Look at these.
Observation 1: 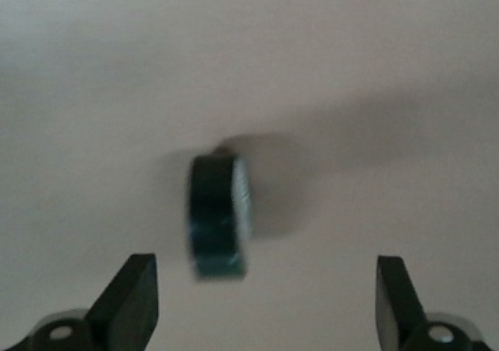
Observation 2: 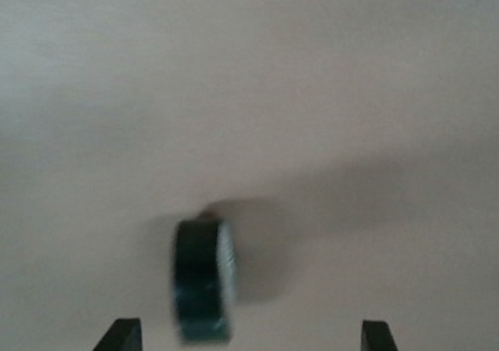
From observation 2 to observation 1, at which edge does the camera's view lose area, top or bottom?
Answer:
top
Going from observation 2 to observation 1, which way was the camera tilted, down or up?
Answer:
down
